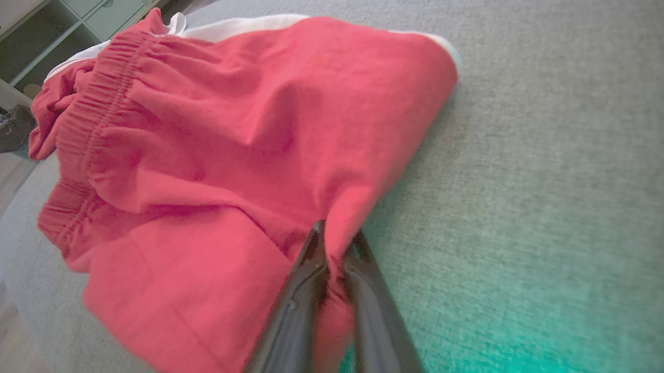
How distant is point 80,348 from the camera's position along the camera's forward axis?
5.82 inches

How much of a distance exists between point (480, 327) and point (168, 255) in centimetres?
10.7

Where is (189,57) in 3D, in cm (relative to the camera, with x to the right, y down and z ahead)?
(-6.6, -6.9, 11.5)

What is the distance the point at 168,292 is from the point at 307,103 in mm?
81

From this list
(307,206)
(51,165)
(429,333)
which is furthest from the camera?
(51,165)

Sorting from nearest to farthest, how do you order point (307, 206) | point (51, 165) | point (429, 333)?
point (429, 333), point (307, 206), point (51, 165)

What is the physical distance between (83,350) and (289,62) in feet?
0.659

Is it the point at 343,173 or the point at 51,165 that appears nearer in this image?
the point at 343,173

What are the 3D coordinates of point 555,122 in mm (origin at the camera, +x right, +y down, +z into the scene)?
(79, -30, 87)

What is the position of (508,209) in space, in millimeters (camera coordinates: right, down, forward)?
(57, 1, 82)

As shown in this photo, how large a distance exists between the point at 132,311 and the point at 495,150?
137mm

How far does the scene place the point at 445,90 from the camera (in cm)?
9.8

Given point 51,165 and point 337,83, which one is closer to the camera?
point 337,83

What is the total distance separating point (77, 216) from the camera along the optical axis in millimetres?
118

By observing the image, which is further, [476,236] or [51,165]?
[51,165]

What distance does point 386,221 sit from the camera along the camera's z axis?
0.315ft

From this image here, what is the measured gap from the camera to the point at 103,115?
0.355ft

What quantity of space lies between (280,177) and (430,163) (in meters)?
0.060

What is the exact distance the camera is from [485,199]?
8.6 centimetres

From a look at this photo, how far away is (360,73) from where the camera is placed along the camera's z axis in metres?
0.091

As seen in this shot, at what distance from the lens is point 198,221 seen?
0.334 feet

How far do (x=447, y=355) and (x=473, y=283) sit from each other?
0.023 metres

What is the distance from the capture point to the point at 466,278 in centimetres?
7.9
